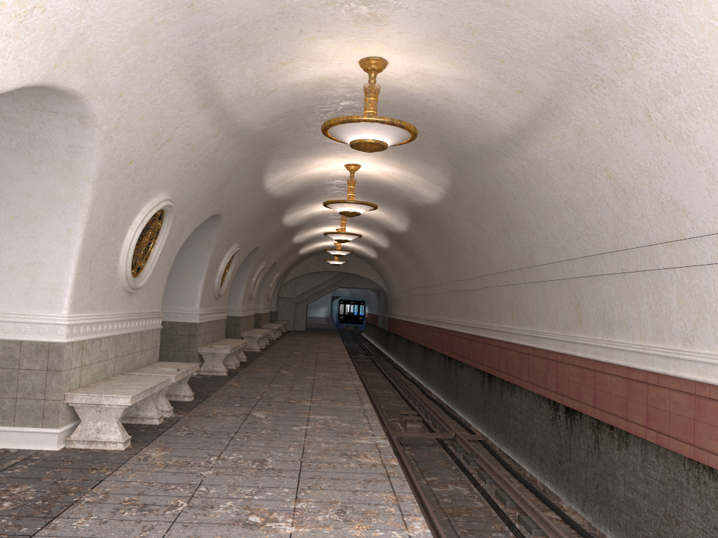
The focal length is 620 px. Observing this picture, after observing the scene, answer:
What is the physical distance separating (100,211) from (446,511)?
559cm

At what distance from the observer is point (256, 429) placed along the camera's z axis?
7042 mm

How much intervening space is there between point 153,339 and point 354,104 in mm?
4234

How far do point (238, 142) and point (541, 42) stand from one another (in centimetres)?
416

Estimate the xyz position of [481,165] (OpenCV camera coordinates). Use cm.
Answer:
(170, -143, 862)

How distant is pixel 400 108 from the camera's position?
7.89 metres

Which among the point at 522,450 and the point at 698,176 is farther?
the point at 522,450

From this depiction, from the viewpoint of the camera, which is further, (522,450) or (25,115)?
(522,450)

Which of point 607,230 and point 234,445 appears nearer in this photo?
point 234,445

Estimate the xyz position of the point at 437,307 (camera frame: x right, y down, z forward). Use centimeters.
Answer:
(224, 110, 1762)

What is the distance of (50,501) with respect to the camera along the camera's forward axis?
4.27 meters

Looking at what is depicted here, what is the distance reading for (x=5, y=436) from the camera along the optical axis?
5.63 metres

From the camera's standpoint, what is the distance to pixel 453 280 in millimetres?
14951

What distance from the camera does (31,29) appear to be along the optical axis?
11.7 ft

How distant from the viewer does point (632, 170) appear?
5.65 metres

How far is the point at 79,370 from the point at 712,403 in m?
5.72

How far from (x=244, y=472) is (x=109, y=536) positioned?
63.7 inches

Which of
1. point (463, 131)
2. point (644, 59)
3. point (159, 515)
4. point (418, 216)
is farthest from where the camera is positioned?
point (418, 216)

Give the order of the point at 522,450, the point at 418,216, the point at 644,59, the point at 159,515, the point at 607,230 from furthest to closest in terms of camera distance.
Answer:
the point at 418,216, the point at 522,450, the point at 607,230, the point at 644,59, the point at 159,515

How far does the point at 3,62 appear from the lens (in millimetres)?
3551

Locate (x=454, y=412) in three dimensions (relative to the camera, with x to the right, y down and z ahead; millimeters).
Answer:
(2299, 3487, 15048)

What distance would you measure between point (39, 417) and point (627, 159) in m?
5.82

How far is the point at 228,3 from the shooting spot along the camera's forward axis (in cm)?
471
